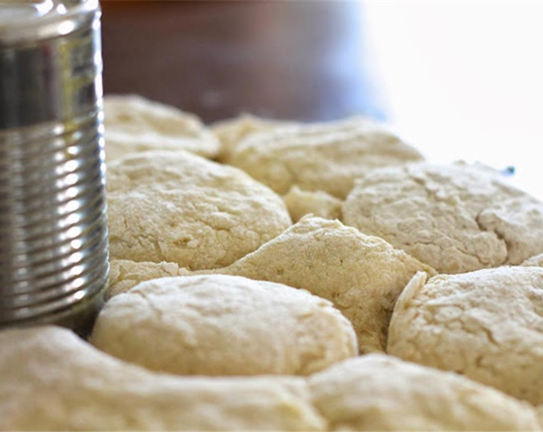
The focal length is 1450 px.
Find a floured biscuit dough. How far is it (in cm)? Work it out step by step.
Position in the image: (223, 327)
Edge pixels: (97, 320), (353, 333)
Size in pixels = sqrt((353 - 97)^2 + (333 - 320)^2) = 256 px
True size: about 7.2 cm
Depth = focal length * true size / size in pixels = 1450 * 7.2 / 256 = 40.8 cm
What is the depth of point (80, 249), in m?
0.408
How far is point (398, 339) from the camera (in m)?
0.426
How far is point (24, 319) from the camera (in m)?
0.404
